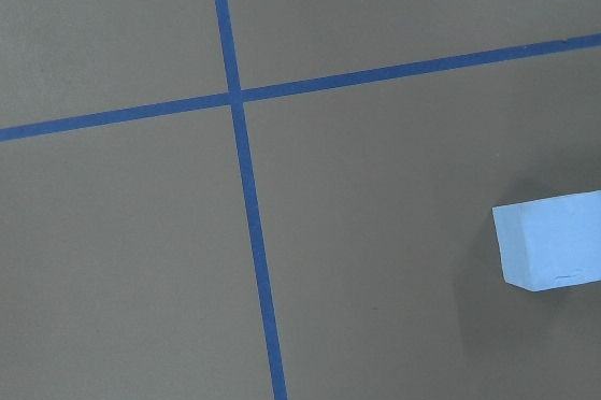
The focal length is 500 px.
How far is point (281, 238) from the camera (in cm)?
39.5
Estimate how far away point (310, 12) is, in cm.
40.3
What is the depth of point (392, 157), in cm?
39.8
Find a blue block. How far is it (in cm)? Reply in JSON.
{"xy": [557, 243], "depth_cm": 33.1}
